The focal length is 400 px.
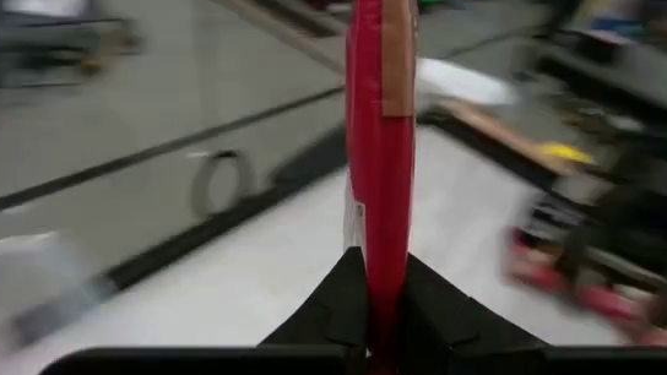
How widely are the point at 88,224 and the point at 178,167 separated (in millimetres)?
493

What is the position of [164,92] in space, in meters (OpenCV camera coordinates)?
(-1.015, -0.571, 2.406)

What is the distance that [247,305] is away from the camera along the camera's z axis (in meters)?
0.409

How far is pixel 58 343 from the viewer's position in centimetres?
33.7

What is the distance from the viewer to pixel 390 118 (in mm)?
78

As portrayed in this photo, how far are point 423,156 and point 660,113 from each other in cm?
53.3

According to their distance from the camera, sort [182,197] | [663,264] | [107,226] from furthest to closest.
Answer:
[182,197] > [107,226] > [663,264]

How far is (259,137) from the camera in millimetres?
2270

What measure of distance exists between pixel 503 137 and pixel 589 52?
0.421 metres

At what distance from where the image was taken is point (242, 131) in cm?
227.6

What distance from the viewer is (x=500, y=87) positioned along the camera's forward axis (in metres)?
1.567

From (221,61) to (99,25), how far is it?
0.901 m

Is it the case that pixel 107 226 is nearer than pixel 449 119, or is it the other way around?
pixel 449 119

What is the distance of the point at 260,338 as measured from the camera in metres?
0.386

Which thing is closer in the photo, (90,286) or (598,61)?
(90,286)

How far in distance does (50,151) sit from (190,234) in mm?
1805

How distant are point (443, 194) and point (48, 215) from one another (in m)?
1.592

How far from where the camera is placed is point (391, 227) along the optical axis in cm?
8.1

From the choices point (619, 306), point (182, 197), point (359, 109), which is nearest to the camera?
point (359, 109)

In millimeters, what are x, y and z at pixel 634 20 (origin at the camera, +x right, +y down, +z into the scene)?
(774, -431, 1009)

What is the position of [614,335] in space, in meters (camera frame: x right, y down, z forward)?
(0.356, 0.187, 0.488)

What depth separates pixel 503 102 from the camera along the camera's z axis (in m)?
1.490

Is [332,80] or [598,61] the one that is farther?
[332,80]
